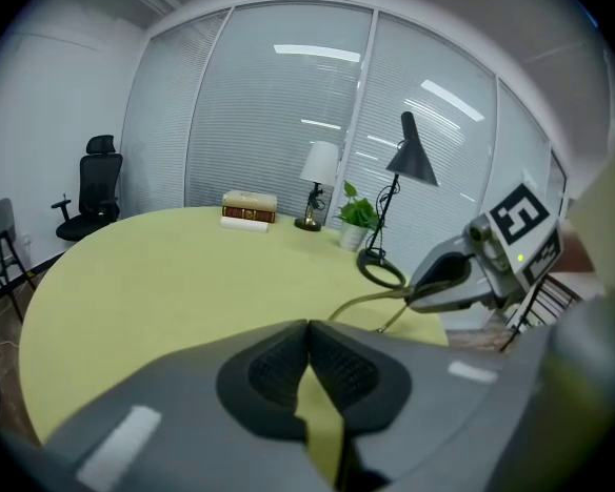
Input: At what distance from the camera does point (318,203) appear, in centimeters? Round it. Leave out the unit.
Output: 66
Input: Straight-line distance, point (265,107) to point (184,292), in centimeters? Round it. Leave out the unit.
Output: 104
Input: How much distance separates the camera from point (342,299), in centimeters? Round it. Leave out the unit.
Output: 30
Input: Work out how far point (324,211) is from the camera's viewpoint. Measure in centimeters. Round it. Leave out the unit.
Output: 94
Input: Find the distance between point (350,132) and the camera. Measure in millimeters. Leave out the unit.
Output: 756
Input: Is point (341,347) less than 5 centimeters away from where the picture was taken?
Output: No
